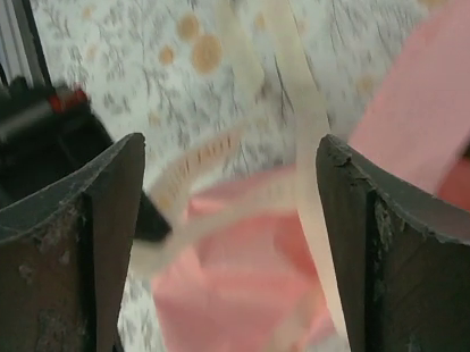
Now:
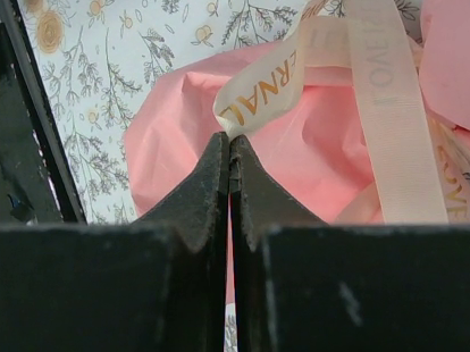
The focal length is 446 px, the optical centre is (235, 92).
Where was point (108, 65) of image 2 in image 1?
hidden
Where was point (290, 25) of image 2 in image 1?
[269, 158]
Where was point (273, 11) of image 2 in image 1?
[257, 147]
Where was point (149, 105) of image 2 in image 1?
hidden
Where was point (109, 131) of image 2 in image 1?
hidden
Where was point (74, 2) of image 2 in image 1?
hidden
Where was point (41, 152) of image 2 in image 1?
hidden
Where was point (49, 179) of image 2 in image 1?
hidden
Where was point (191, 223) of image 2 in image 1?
on the gripper
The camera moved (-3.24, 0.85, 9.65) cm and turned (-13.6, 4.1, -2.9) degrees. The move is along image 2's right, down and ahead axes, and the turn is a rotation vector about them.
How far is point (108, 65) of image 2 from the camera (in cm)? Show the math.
In image 1: hidden, so can't triangulate
Depth ≈ 37.0 cm
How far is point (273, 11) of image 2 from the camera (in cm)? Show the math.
In image 1: (257, 147)
Lens distortion: small
Corrected for the turn = (257, 147) rotated by (13.6, -4.1, 2.9) degrees = (225, 41)
Disparity in x = 225 − 273 = -48 px
Pixels from centre = 225 − 235 = -10 px
Depth = (focal length × move right − pixels from centre × move ahead) ÷ disparity = (446 × (-3.24) − (-10) × 9.65) ÷ (-48) = (-1445.04 − (-96.5)) ÷ (-48) = -1348.54 ÷ (-48) = 28.1 cm
